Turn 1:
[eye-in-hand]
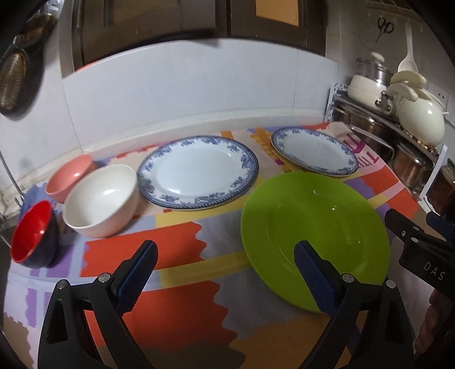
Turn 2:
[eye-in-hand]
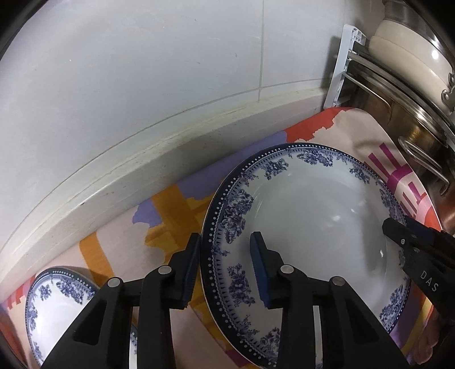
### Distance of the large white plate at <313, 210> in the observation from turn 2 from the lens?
The large white plate at <313, 210> in the observation from turn 2 sits about 5.2 inches away.

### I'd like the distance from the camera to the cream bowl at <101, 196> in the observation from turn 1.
The camera is 9.3 inches from the cream bowl at <101, 196> in the observation from turn 1.

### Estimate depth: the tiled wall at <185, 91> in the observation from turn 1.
12.9 inches from the camera.

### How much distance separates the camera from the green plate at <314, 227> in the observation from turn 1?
8.2 inches from the camera.

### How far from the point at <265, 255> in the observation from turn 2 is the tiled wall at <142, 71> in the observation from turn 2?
The distance is about 5.4 inches.

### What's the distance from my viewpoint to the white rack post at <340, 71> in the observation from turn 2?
Its depth is about 6.1 inches.

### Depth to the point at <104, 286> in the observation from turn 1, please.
2.3 inches.

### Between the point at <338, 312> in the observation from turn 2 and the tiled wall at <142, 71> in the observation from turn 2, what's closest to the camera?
It looks like the point at <338, 312> in the observation from turn 2 is nearer.

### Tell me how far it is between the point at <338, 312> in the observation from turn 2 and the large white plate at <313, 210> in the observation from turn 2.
3.9 inches or so.

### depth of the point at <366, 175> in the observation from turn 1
Roughly 11.7 inches from the viewpoint.

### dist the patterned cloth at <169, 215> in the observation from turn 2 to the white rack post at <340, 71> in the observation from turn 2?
10.8 inches or so.

